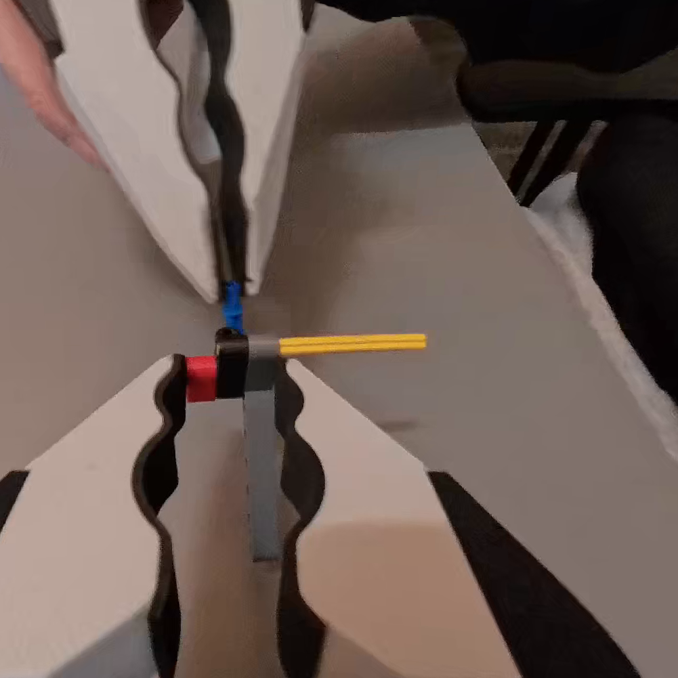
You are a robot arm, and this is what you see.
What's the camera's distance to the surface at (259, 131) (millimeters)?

Estimated at 141mm.

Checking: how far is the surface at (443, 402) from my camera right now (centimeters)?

It's roughly 23cm from the lens.

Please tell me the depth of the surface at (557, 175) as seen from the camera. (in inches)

Close to 33in.

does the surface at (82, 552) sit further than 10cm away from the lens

No.

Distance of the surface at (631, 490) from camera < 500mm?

Yes.

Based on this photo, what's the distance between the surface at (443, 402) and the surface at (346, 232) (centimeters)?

10cm or so.

